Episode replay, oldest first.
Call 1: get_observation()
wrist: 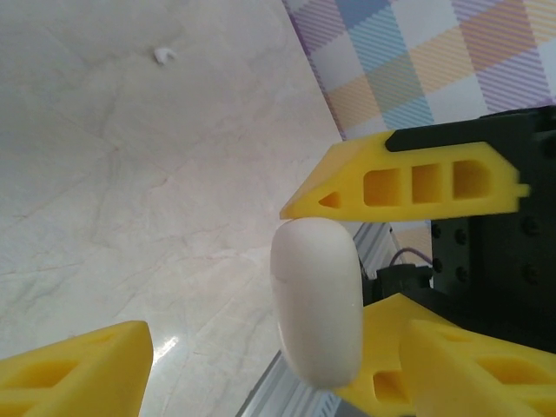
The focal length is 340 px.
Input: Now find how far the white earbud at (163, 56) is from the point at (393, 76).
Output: 46.7cm
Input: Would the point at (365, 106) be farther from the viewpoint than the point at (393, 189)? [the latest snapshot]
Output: yes
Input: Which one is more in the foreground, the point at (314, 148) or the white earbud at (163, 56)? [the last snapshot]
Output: the white earbud at (163, 56)
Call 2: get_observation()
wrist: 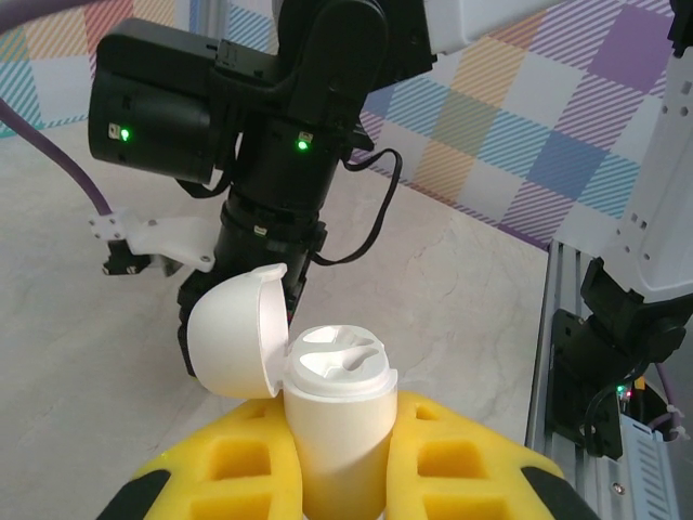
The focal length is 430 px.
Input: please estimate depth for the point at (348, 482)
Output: 7.1cm
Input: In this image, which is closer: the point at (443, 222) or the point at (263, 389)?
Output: the point at (263, 389)
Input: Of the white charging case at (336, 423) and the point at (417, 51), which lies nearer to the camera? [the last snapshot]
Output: the white charging case at (336, 423)
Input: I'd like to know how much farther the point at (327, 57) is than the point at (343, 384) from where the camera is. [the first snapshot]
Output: 62.3cm
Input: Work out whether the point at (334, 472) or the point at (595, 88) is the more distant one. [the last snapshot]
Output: the point at (595, 88)
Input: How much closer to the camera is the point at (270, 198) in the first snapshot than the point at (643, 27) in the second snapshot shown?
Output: 9.3cm
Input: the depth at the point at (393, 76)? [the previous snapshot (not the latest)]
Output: 66.2cm
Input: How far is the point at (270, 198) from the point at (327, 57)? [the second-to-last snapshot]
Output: 40.3cm
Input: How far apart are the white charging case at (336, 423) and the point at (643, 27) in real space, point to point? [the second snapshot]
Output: 71.8cm
